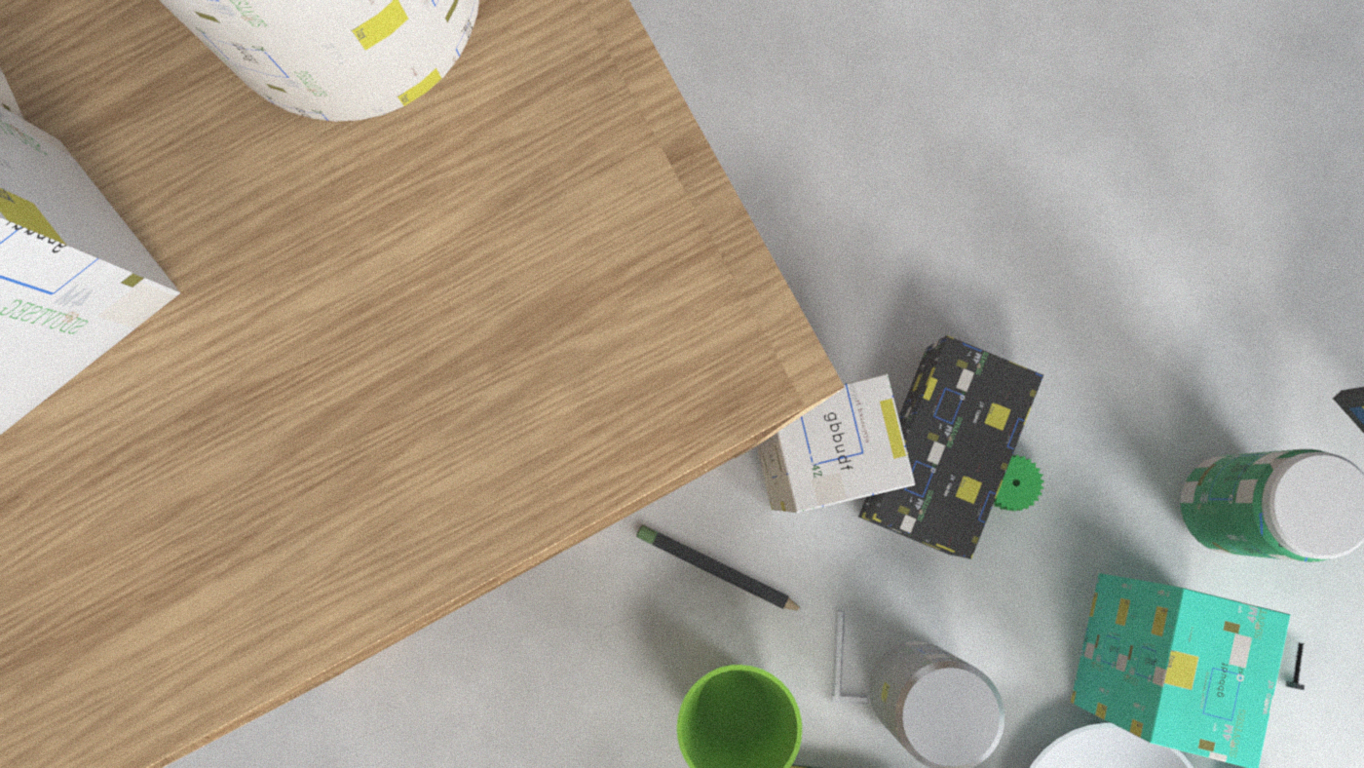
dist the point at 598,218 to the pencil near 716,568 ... 548 millimetres.
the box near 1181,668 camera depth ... 800 millimetres.
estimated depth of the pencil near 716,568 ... 955 millimetres.
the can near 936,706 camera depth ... 837 millimetres.
